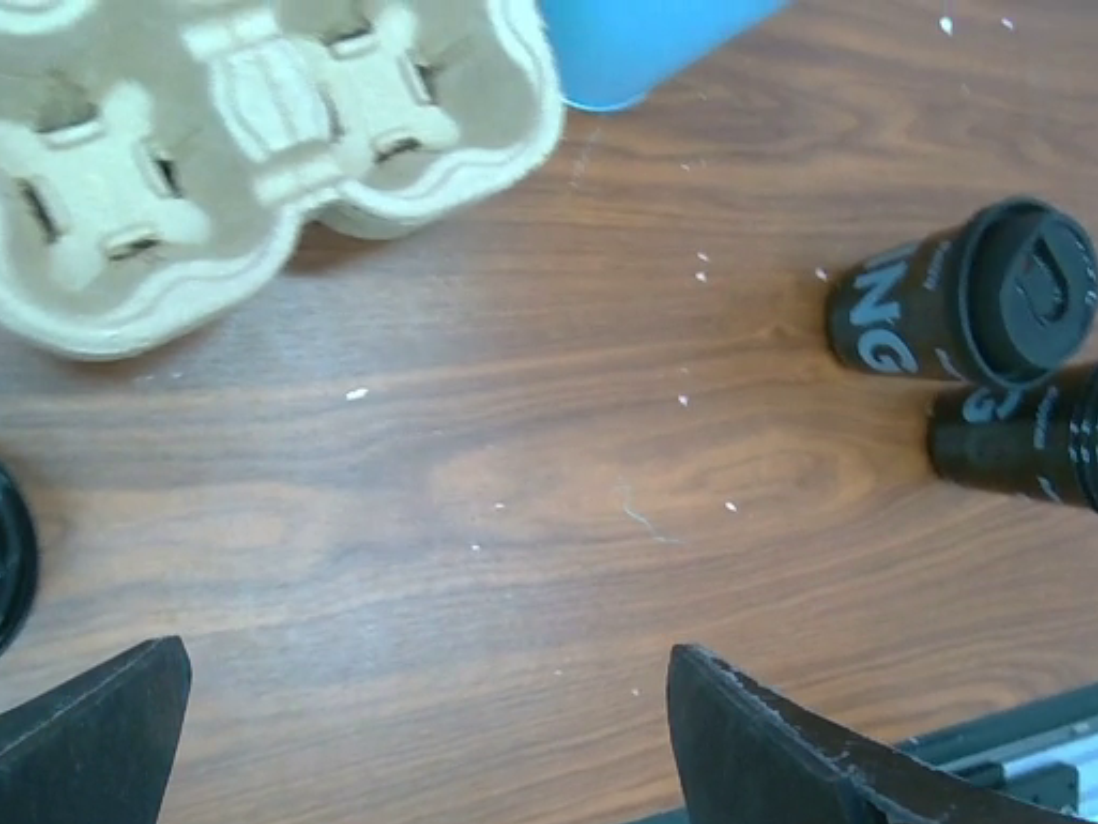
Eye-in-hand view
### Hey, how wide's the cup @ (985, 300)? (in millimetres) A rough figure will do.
Roughly 79 millimetres.

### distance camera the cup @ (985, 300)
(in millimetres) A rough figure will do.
Roughly 371 millimetres.

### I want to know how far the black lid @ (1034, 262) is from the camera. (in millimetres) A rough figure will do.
Roughly 376 millimetres.

